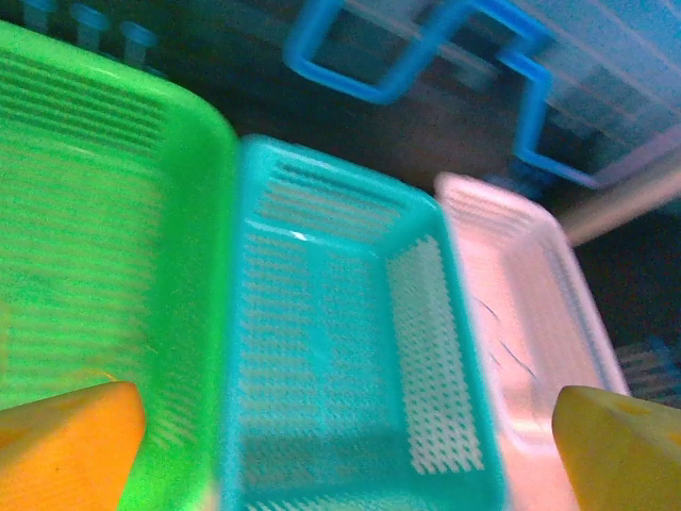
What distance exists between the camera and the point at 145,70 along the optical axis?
15.38 inches

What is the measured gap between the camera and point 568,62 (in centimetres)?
46.8

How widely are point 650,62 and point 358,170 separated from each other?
376 mm

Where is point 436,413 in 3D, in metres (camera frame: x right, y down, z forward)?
(0.101, 0.165, 0.430)

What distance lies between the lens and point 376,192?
480 mm

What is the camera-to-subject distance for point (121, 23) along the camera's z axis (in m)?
0.349

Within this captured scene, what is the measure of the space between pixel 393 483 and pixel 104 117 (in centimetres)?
46.0

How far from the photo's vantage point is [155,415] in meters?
0.330

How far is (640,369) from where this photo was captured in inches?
28.09

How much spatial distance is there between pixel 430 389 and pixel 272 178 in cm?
28.0

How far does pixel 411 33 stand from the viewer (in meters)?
0.404

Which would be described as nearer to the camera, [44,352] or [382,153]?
[44,352]

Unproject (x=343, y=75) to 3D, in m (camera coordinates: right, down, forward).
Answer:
(0.003, -0.190, 0.435)

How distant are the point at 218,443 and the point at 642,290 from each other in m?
0.766

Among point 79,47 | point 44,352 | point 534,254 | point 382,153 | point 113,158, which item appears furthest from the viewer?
point 534,254

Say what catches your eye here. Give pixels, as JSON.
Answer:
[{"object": "baskets", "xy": [241, 318]}]

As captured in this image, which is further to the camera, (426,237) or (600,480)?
(426,237)

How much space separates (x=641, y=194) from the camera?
2.346ft
